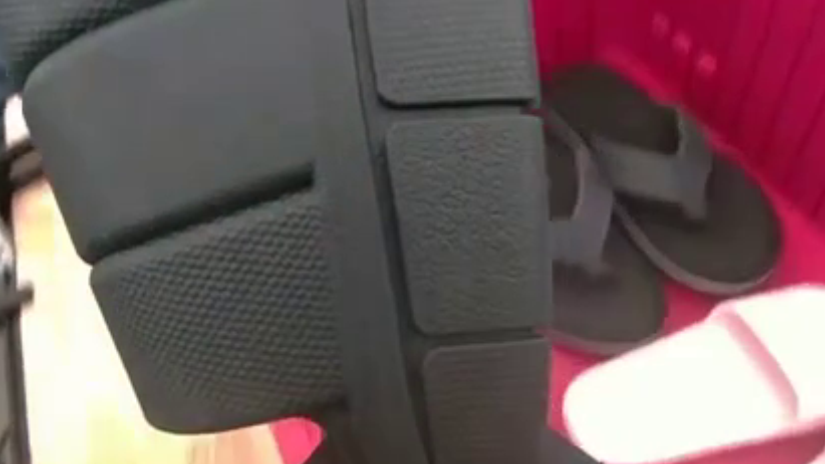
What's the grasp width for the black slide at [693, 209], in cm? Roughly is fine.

9

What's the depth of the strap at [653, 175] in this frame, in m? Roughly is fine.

0.51

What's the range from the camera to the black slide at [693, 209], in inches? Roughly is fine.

20

